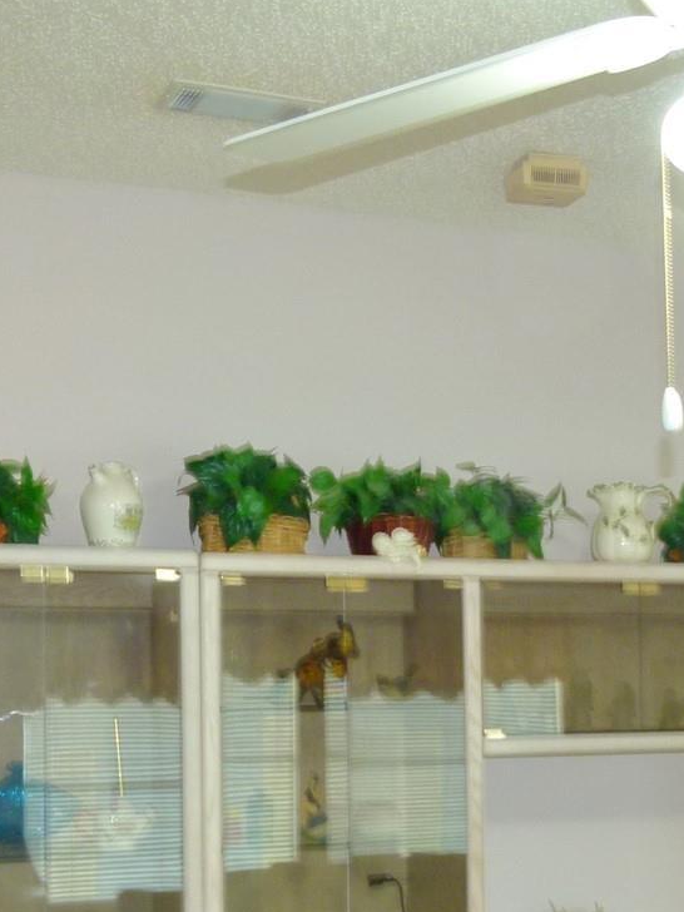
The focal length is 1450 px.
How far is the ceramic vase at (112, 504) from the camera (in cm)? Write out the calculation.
Opposite edges: (113, 461), (113, 548)
Real size: about 19.6 cm
Size in the image = 548 - 461 = 87 px
Distance = focal length * real size / size in the image = 1450 * 19.6 / 87 = 326.7 cm
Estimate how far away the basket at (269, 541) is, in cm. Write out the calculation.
Opposite edges: (197, 534), (310, 534)
Real size: about 26.1 cm
Size in the image = 310 - 197 = 113 px
Distance = focal length * real size / size in the image = 1450 * 26.1 / 113 = 334.9 cm
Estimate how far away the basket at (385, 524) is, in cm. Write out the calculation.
Opposite edges: (344, 534), (435, 534)
Real size: about 21.7 cm
Size in the image = 435 - 344 = 91 px
Distance = focal length * real size / size in the image = 1450 * 21.7 / 91 = 345.8 cm
